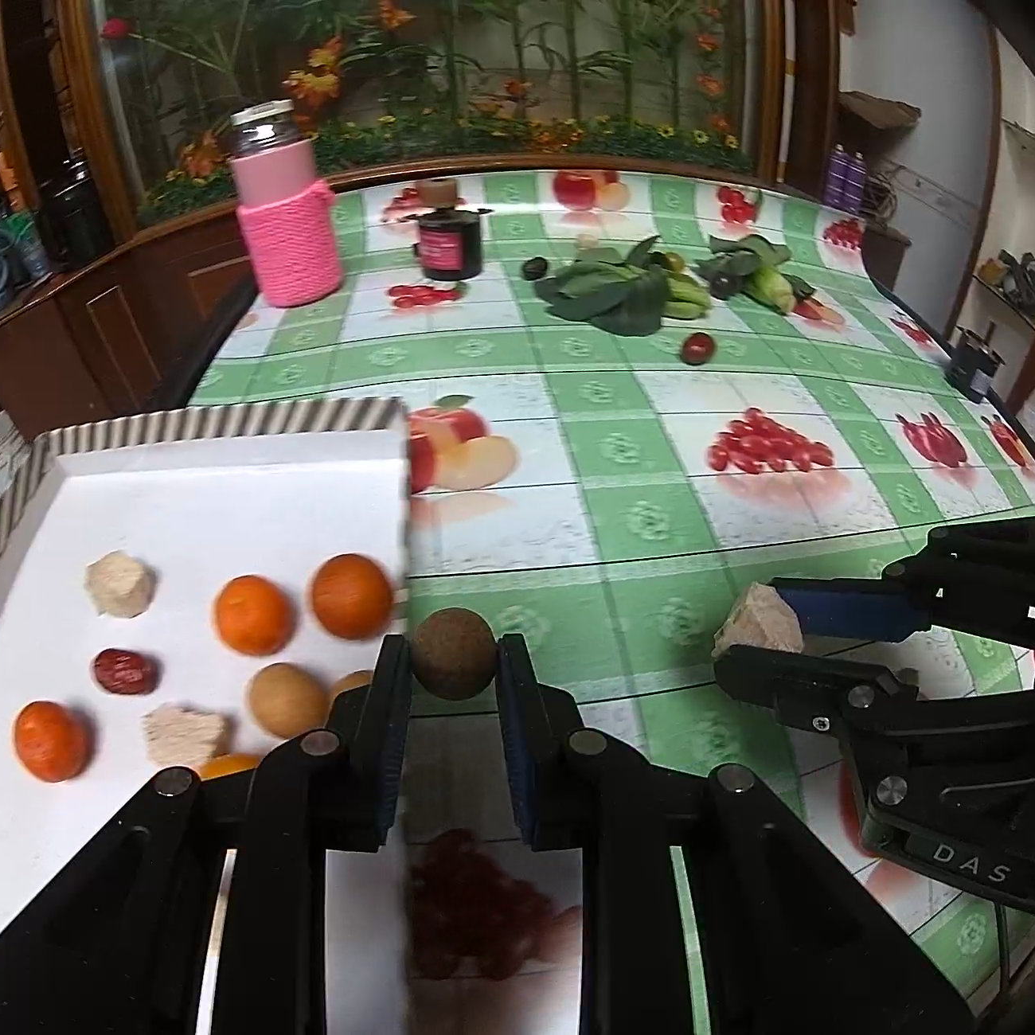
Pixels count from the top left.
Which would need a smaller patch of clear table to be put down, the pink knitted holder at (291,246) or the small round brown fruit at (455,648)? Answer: the small round brown fruit
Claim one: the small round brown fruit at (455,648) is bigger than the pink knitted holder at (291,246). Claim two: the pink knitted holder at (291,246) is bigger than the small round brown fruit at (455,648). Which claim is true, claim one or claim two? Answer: claim two
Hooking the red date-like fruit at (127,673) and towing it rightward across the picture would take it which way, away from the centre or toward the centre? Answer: toward the centre
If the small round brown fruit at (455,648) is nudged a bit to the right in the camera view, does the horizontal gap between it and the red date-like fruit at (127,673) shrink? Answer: no
